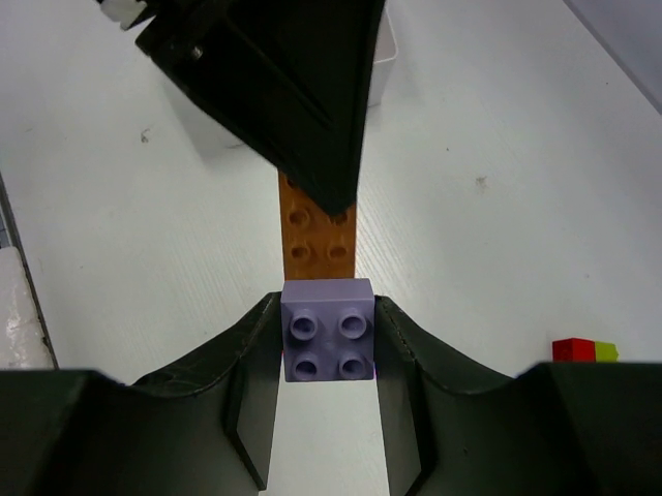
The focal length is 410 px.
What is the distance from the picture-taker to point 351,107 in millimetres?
132

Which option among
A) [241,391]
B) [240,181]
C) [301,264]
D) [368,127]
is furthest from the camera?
[368,127]

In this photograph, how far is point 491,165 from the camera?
0.44m

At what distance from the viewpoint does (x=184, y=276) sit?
375 mm

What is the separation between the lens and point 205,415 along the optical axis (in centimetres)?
6.1

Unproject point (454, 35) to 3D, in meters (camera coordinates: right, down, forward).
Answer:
(0.157, -0.261, 0.499)

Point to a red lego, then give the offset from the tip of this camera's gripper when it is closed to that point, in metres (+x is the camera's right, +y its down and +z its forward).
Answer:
[573,350], offset (0.213, 0.070, 0.200)

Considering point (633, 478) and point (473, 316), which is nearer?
point (633, 478)

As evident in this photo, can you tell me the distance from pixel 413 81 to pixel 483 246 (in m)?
0.21

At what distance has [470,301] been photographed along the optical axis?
388mm

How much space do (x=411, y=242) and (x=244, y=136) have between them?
11.67 inches

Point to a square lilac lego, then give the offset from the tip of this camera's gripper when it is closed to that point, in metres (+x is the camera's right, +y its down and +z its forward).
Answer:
[328,341], offset (0.000, 0.010, -0.016)

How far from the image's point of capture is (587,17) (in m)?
0.55

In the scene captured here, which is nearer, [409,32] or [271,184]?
[271,184]

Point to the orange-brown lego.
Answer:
(318, 237)

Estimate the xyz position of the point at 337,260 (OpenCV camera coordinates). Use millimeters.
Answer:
(4, 6, 175)

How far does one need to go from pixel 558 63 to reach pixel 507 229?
246mm

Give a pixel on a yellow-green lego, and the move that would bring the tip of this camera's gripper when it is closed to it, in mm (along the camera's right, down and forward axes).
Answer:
[606,352], offset (244, 72, 203)

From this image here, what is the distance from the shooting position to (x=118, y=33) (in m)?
0.46

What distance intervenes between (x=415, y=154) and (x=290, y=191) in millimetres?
310

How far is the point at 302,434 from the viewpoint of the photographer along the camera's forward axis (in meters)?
0.34
